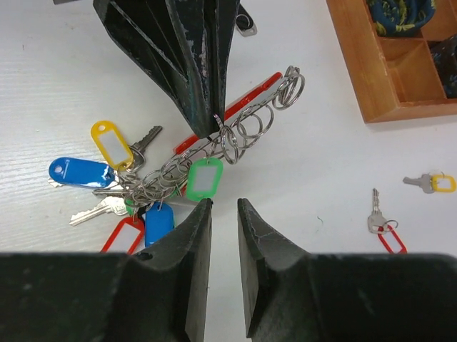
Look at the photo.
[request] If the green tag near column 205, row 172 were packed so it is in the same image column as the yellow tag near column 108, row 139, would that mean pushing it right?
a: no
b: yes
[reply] a
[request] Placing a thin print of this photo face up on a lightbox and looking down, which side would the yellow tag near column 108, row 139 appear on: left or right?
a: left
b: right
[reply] a
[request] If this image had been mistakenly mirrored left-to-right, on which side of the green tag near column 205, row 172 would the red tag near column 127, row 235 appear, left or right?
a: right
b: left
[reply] a
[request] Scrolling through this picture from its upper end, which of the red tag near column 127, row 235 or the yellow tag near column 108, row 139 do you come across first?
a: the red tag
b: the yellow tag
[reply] b
